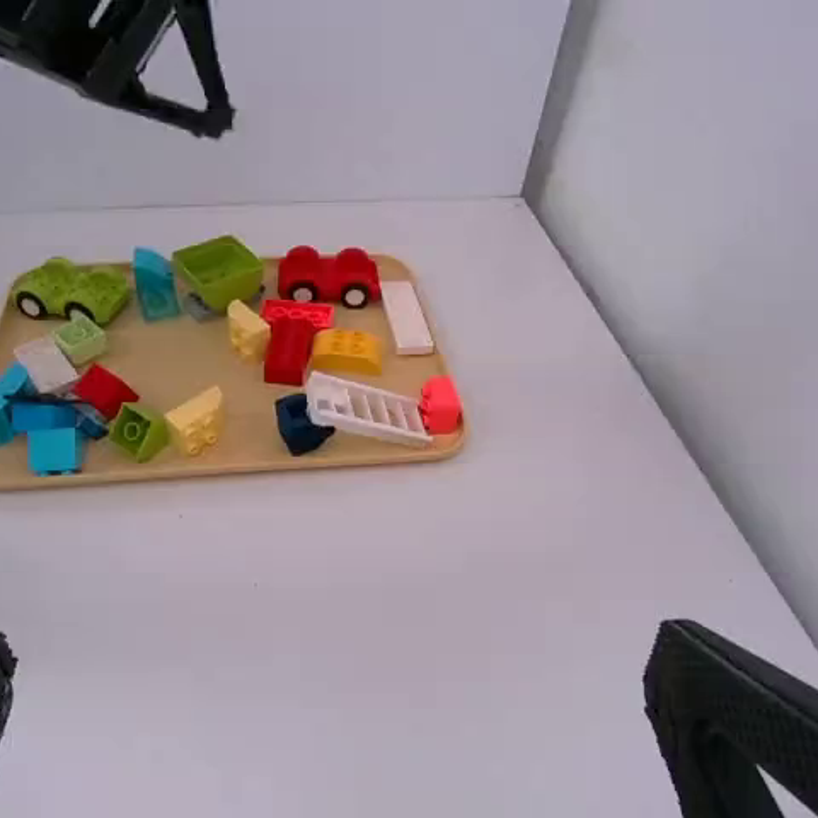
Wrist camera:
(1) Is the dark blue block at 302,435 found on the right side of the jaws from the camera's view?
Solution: No.
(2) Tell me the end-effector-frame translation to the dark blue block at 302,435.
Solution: Left: 2.2 cm, down: 15.1 cm, forward: 36.1 cm.
